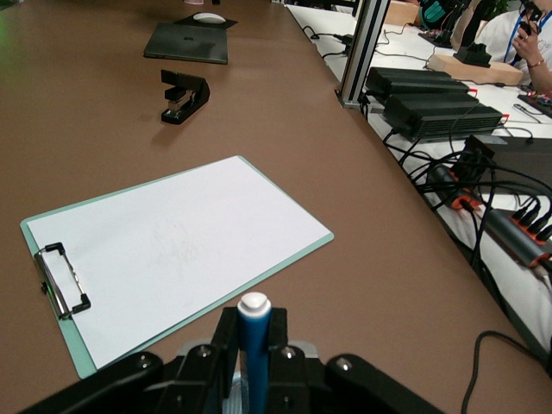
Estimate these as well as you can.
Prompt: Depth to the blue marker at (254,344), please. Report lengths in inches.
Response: 5.7 in.

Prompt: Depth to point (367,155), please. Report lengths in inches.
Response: 24.5 in.

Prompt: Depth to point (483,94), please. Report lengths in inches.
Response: 41.6 in.

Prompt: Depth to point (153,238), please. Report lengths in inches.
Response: 15.4 in.

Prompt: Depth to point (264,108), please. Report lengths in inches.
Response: 28.1 in.

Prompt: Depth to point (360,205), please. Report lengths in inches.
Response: 19.8 in.

